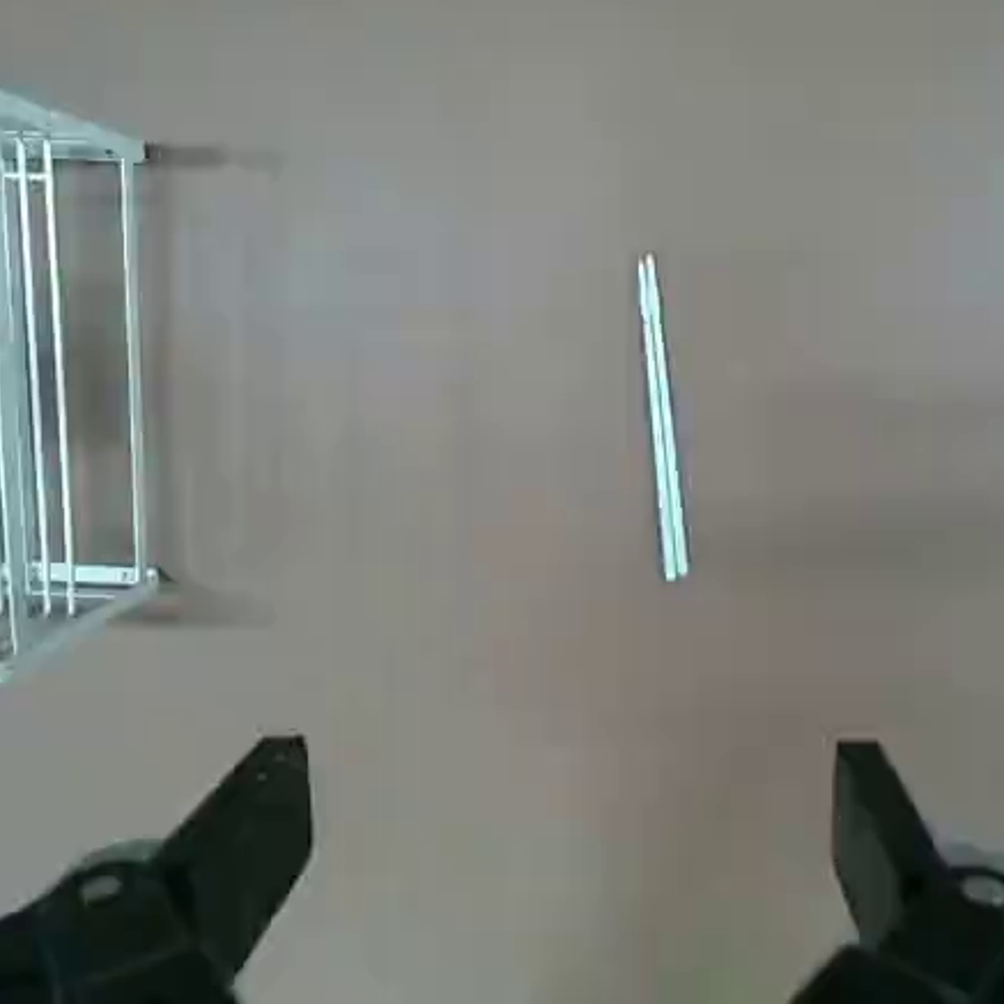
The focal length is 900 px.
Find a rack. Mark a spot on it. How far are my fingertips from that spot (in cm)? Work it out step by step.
Where the fingertips would meet: at (577, 754), depth: about 15.6 cm
Rack: at (14, 396), depth: about 47.7 cm
Ahead = object depth - fingertip depth = 47.7 - 15.6 = 32.1 cm
Right of the fingertips: about -32.1 cm
Down from the fingertips: about -8.8 cm
Straight-line distance = sqrt(ahead^2 + right^2 + down^2) = sqrt(32.1^2 + (-32.1)^2 + (-8.8)^2) = 46.2 cm
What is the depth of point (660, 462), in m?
0.640
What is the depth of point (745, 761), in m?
0.676
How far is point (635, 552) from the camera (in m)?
0.650
